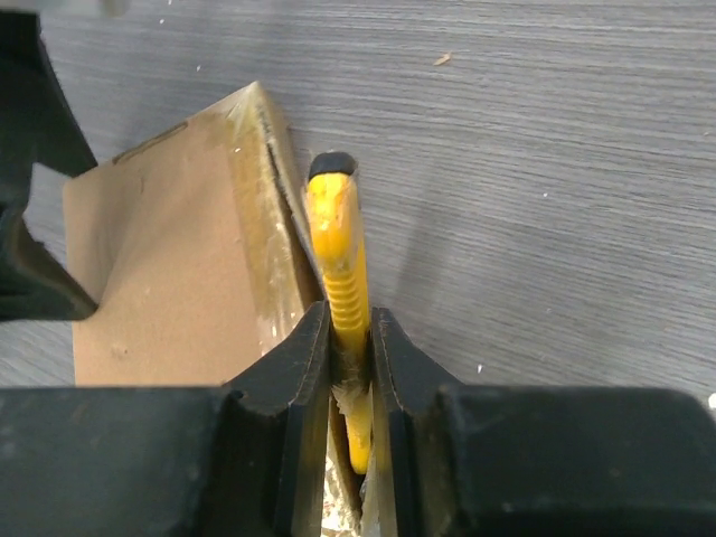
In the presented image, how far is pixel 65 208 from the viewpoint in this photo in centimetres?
23.9

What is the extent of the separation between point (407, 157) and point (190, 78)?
15.6 cm

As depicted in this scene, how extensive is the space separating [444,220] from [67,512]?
18.4 centimetres

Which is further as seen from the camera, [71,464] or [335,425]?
[335,425]

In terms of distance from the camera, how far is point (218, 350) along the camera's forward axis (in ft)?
0.62

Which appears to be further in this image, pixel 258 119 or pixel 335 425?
pixel 258 119

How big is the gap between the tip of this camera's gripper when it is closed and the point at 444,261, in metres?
0.07

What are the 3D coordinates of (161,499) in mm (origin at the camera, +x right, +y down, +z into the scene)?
(-13, 16, 29)

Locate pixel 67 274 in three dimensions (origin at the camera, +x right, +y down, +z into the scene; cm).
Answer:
(-12.8, 0.3, 19.0)

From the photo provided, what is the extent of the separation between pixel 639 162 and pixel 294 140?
0.16m

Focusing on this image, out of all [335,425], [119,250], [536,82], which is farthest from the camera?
[119,250]

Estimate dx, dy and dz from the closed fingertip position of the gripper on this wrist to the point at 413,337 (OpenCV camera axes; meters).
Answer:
(0.026, 0.013, 0.044)

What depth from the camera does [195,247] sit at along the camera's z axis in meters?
0.20

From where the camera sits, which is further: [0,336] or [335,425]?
[0,336]

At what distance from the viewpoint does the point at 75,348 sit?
0.22 m

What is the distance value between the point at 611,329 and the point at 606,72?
111 mm

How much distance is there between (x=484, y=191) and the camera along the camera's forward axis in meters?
0.20

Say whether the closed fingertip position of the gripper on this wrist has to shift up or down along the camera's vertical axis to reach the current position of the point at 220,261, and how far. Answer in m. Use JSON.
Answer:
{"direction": "up", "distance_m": 0.021}

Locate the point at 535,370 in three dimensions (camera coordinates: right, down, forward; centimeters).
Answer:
(7.0, 4.1, 17.4)

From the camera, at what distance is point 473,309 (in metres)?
0.19

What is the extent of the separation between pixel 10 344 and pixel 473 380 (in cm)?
28.8

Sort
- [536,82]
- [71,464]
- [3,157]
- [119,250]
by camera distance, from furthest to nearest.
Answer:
1. [119,250]
2. [536,82]
3. [3,157]
4. [71,464]

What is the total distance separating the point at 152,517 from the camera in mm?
29

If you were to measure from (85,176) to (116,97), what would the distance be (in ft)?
0.28

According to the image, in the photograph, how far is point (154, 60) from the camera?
0.937 feet

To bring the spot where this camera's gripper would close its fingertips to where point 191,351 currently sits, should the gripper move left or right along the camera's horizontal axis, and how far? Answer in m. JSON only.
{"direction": "left", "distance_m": 0.071}

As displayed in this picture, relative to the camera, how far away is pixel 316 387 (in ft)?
0.28
